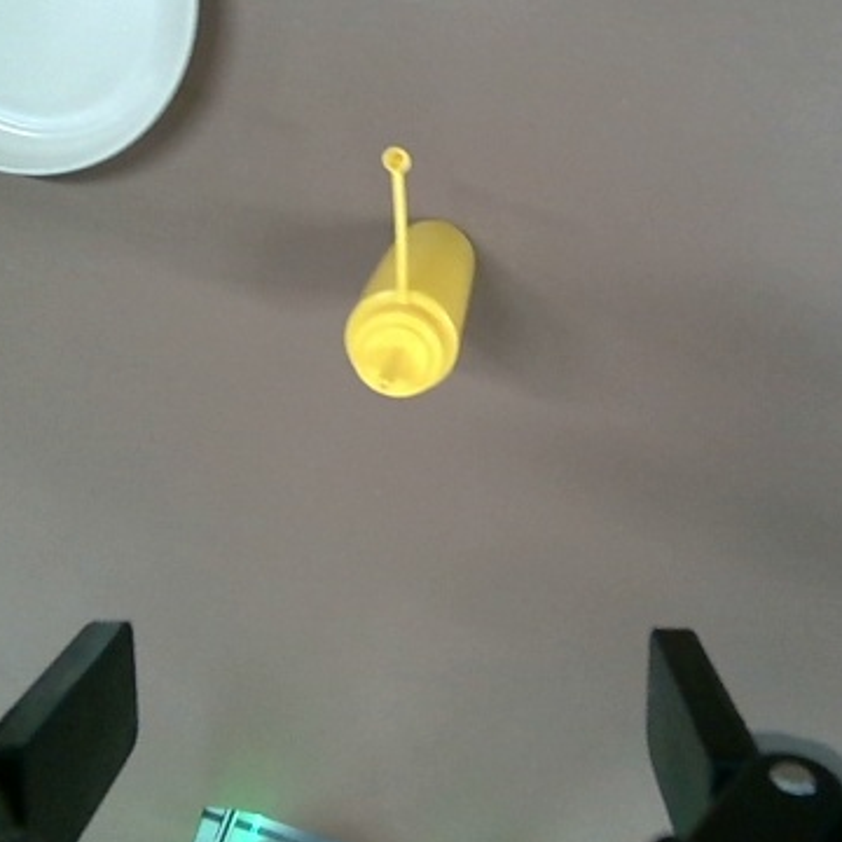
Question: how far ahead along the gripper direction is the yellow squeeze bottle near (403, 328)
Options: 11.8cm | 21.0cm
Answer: 21.0cm

